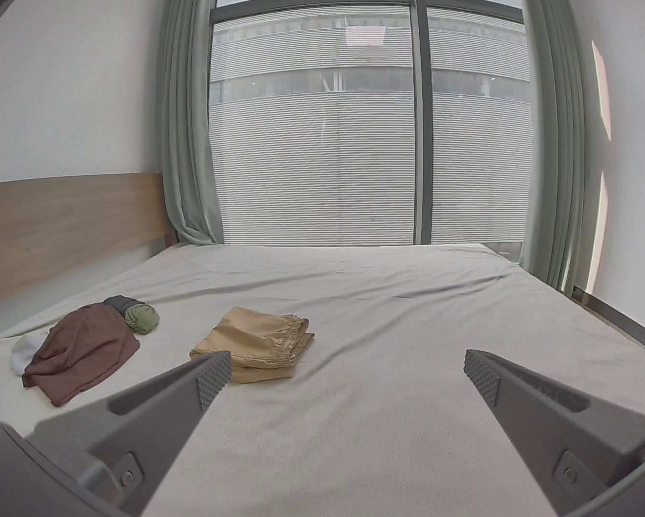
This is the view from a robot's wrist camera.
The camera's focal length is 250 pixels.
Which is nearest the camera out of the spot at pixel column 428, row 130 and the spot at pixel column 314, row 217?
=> the spot at pixel column 428, row 130
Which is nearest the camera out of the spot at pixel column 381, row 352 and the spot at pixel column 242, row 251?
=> the spot at pixel column 381, row 352
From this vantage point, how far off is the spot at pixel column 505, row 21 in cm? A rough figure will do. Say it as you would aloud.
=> ninety-six centimetres
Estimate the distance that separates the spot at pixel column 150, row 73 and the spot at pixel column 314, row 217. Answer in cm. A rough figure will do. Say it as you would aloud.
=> one hundred forty-six centimetres
